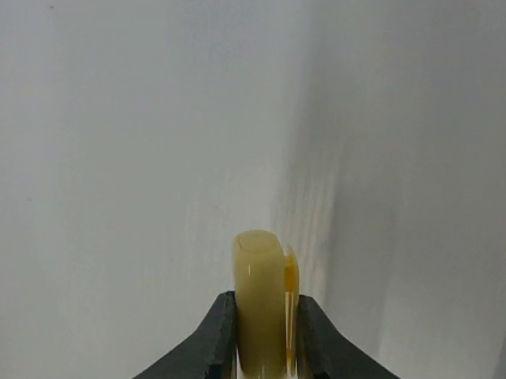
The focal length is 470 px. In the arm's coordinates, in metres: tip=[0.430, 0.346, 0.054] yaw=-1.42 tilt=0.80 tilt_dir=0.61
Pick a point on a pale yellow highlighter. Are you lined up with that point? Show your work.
Pale yellow highlighter: at (265, 272)
Spot straight below the gripper: (311, 278)
Gap right in the image ≈ 0.006 m, after correcting for the viewing angle (in raw pixels, the point is left of the landing spot)
Gap up in the image ≈ 0.014 m
Image right, in the arm's axes = (cos(yaw), sin(yaw)) = (cos(-1.42), sin(-1.42)) = (0.150, -0.989)
Image up, in the arm's axes = (-sin(yaw), cos(yaw)) = (0.989, 0.150)
Move = gap right × image right + gap up × image up = 0.006 × (0.150, -0.989) + 0.014 × (0.989, 0.150) = (0.015, -0.004) m
Goal = tip + move = (0.430, 0.346) + (0.015, -0.004) = (0.445, 0.342) m
Length of the move = √(0.015² + (-0.004)²) = 0.016 m
Lined up (within 0.02 m)? 0.016 < 0.02, so yes
